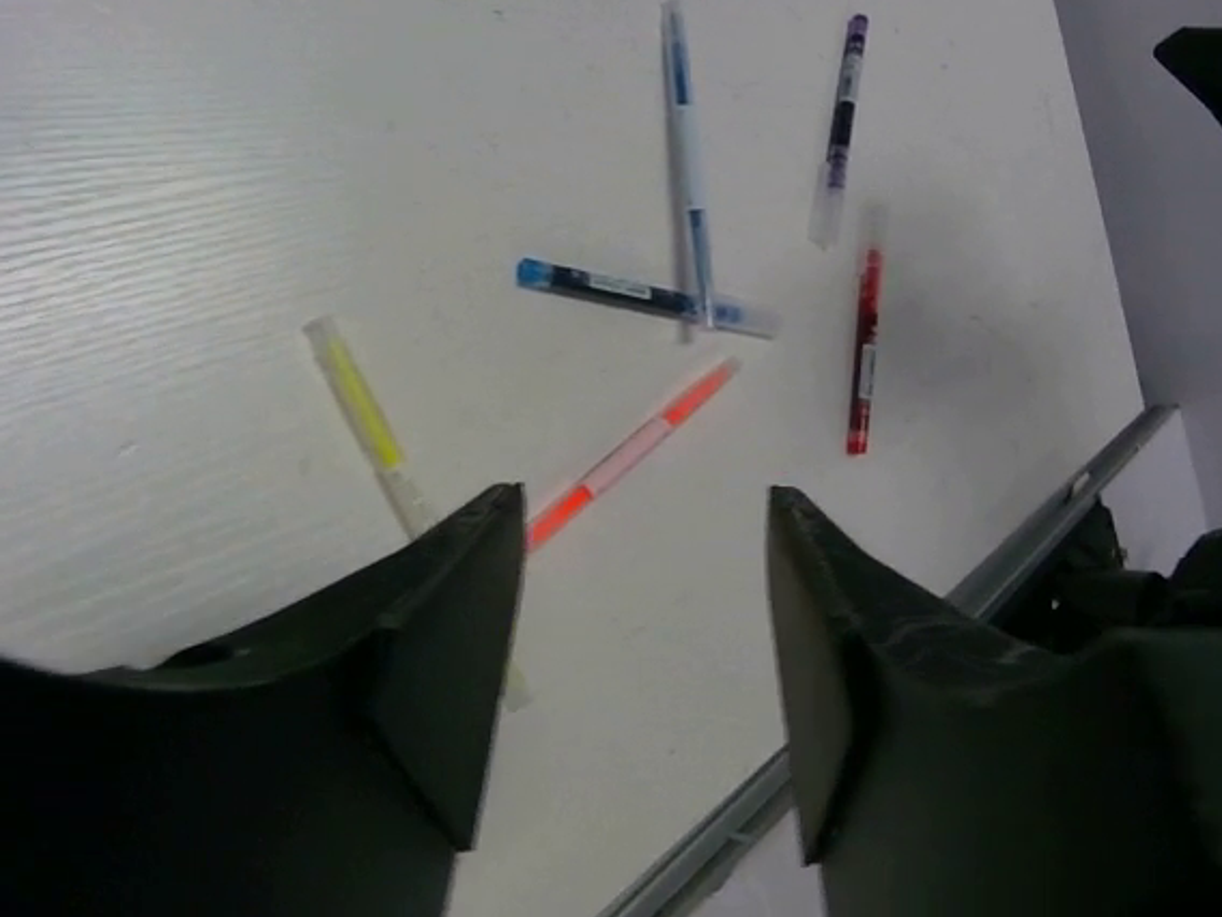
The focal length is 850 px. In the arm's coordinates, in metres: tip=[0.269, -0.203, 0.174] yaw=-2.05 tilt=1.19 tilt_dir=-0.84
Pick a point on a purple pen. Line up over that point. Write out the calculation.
Purple pen: pixel (825, 235)
Going straight down, the gripper lands at: (321, 523)
Gap right in the picture ≈ 0.245 m
Gap up in the picture ≈ 0.155 m
Picture right, in the arm's axes = (cos(yaw), sin(yaw)) = (cos(-2.05), sin(-2.05)) = (-0.461, -0.887)
Picture up, in the arm's axes = (-sin(yaw), cos(yaw)) = (0.887, -0.461)
Move = gap right * picture right + gap up * picture up = 0.245 * (-0.461, -0.887) + 0.155 * (0.887, -0.461) = (0.025, -0.289) m
Target = tip + move = (0.269, -0.203) + (0.025, -0.289) = (0.294, -0.492) m
Distance to move = sqrt(0.025^2 + (-0.289)^2) = 0.290 m
Lined up before the move (within 0.02 m)? 0.290 >= 0.02, so no
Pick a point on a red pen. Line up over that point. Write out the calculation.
Red pen: pixel (868, 300)
Going straight down, the gripper lands at: (321, 523)
Gap right in the picture ≈ 0.276 m
Gap up in the picture ≈ 0.126 m
Picture right, in the arm's axes = (cos(yaw), sin(yaw)) = (cos(-2.05), sin(-2.05)) = (-0.461, -0.887)
Picture up, in the arm's axes = (-sin(yaw), cos(yaw)) = (0.887, -0.461)
Move = gap right * picture right + gap up * picture up = 0.276 * (-0.461, -0.887) + 0.126 * (0.887, -0.461) = (-0.015, -0.303) m
Target = tip + move = (0.269, -0.203) + (-0.015, -0.303) = (0.254, -0.506) m
Distance to move = sqrt((-0.015)^2 + (-0.303)^2) = 0.303 m
Lined up before the move (within 0.02 m)? 0.303 >= 0.02, so no
